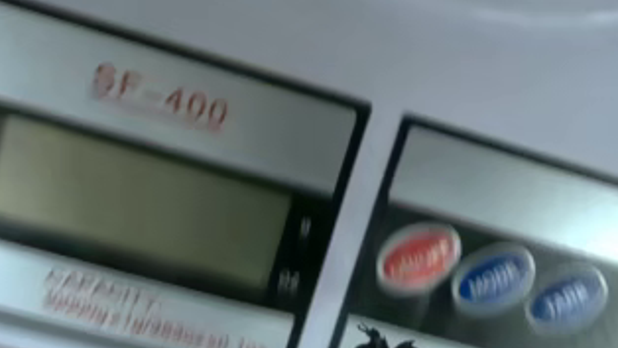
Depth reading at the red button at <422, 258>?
0.115 m
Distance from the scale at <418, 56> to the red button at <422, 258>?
0.036 m
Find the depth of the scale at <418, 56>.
0.107 m
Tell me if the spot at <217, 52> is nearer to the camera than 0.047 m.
No
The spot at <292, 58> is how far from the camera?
0.109 m
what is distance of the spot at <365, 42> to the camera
0.108 m
